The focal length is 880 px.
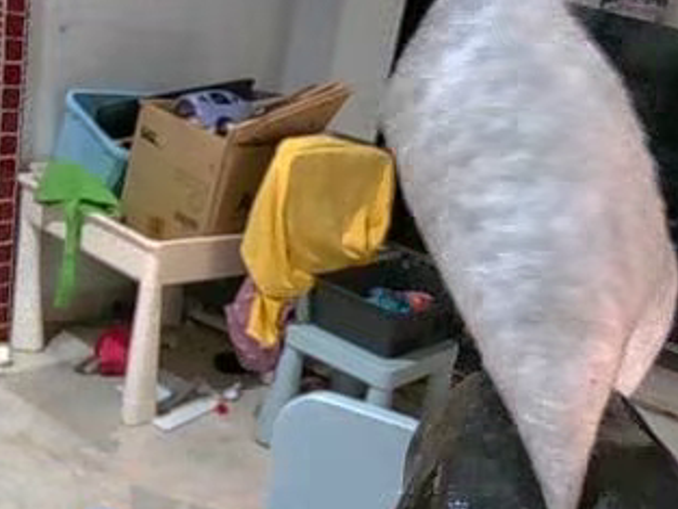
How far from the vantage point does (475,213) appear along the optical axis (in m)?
0.08

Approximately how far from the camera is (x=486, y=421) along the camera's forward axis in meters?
0.07

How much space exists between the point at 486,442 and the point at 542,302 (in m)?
0.01

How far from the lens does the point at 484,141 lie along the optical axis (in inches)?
3.10

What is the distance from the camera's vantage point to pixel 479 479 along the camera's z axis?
0.06 meters

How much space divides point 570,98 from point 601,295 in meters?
0.02

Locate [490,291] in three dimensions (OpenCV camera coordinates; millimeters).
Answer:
(13, 3, 74)

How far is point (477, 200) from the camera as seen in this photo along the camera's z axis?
7.7cm

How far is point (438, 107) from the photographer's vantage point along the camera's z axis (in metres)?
0.08

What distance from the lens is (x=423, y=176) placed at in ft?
0.27

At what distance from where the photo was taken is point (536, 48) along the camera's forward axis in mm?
83

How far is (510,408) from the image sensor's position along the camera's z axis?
0.07 meters

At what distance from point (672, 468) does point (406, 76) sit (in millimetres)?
48

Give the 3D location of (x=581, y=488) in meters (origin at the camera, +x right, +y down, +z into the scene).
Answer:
(0.018, 0.017, 0.063)

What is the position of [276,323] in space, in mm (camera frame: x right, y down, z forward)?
(-122, 139, 1765)
